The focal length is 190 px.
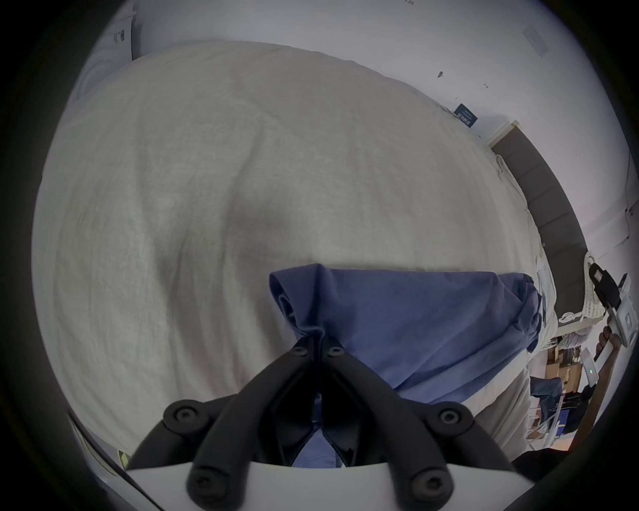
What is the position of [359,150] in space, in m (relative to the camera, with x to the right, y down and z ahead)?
(0.050, -0.132, 0.208)

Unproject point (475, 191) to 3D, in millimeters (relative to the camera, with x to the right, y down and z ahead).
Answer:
(354, -148, 318)

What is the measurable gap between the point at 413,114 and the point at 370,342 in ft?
1.769

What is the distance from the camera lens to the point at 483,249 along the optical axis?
0.815 ft

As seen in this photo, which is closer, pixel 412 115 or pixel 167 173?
pixel 167 173

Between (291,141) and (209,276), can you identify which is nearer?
(209,276)

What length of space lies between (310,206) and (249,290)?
0.278 ft

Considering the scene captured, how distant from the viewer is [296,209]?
151 millimetres

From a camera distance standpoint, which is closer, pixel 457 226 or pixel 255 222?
pixel 255 222

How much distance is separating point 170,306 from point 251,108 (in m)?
0.236

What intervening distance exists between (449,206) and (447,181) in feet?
0.222

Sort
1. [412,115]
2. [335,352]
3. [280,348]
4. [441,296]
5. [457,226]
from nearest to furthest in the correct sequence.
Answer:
1. [335,352]
2. [280,348]
3. [441,296]
4. [457,226]
5. [412,115]

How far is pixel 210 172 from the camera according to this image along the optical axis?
0.450 feet

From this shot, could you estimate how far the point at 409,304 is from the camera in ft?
0.477

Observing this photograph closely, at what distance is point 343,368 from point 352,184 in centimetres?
16.5

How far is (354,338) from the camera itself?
127mm

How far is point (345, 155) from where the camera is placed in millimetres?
195

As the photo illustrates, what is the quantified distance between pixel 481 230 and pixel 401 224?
23.1cm

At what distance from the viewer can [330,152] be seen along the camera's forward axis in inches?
7.46

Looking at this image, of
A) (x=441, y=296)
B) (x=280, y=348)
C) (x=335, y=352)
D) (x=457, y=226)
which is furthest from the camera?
(x=457, y=226)

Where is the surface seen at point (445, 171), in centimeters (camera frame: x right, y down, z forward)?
(23.5, -15.9, 28.1)

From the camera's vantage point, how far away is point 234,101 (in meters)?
0.176

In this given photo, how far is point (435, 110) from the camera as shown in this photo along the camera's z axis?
521 millimetres
